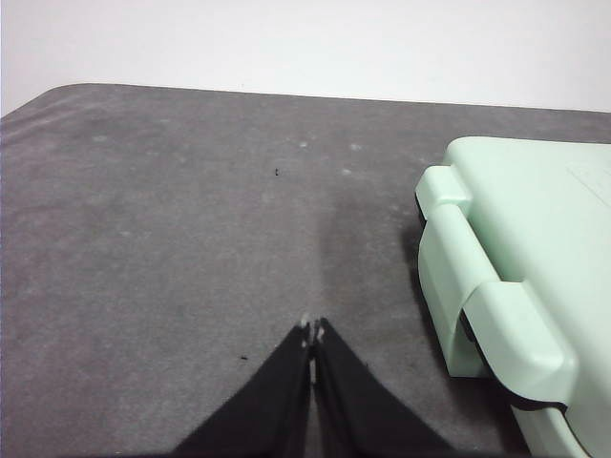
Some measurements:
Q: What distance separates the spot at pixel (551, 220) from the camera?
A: 23.3 cm
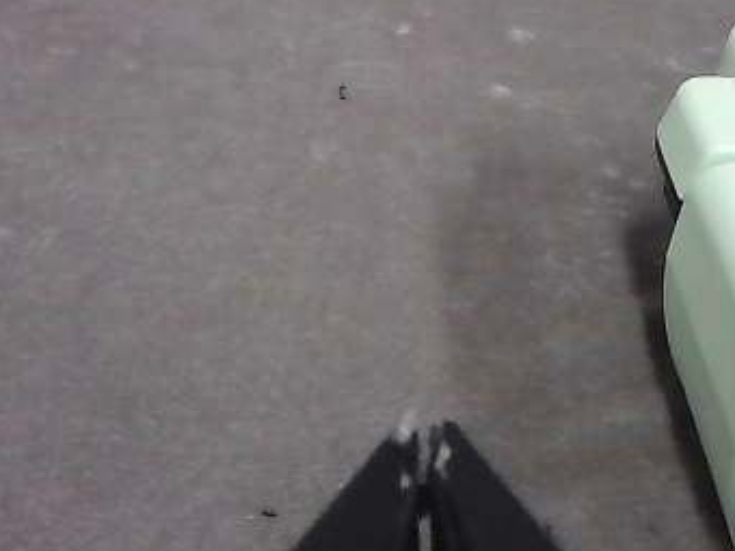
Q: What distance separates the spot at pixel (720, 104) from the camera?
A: 28.4 cm
